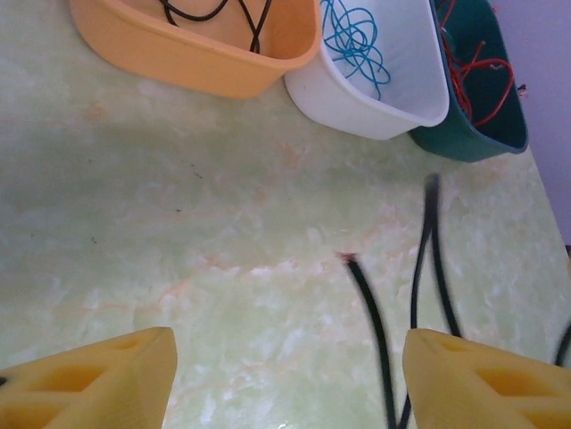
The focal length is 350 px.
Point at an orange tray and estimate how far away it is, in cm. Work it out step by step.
Position in the image: (178, 58)
Edges: (92, 49), (318, 49)
Size in pixels = 318 - 92 = 226 px
Physical size: about 14.5 cm
Distance from the camera = focal length * physical size / size in pixels = 350 * 14.5 / 226 = 22.5 cm
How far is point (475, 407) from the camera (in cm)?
6.0
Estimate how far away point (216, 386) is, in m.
0.21
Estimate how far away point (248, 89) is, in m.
0.25
